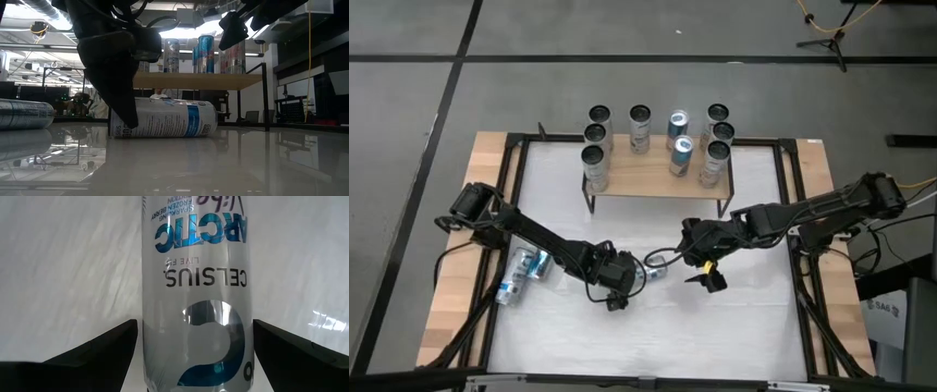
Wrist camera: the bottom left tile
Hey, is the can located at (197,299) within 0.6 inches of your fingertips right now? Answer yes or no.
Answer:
no
